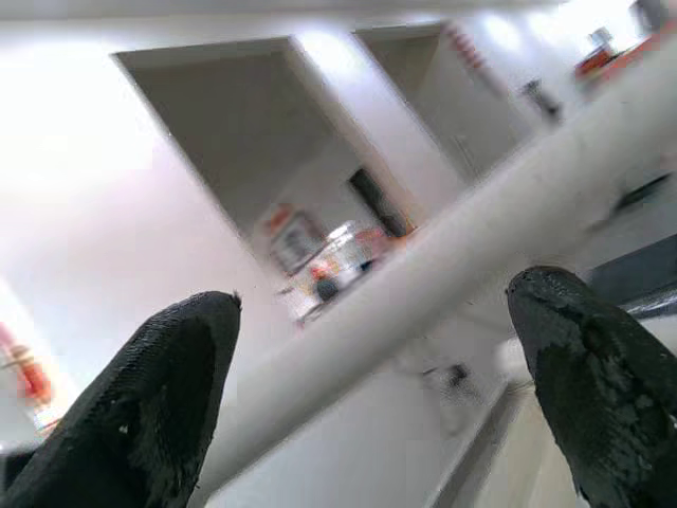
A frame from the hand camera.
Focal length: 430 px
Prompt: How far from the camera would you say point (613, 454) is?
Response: 6.5cm

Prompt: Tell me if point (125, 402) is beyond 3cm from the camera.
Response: yes

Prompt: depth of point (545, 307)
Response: 7.9cm

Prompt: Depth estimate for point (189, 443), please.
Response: 7.3cm

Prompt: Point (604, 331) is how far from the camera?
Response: 6.6cm

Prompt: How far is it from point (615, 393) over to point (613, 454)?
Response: 0.9cm

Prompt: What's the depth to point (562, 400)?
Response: 7.6cm

